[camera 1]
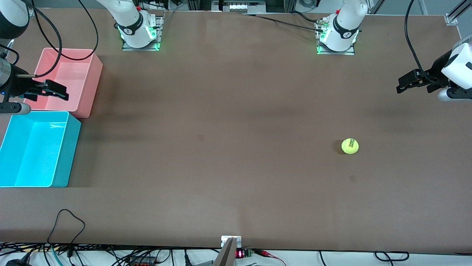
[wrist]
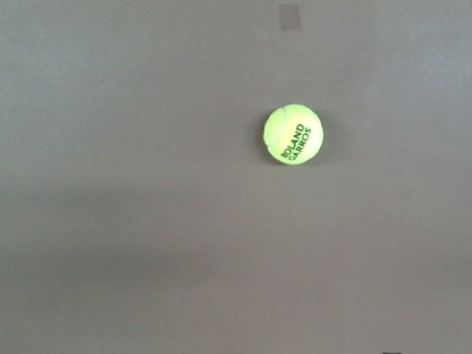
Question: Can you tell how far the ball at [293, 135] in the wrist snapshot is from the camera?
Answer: Approximately 48.3 cm.

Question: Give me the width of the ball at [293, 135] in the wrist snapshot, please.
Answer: 7.1 cm

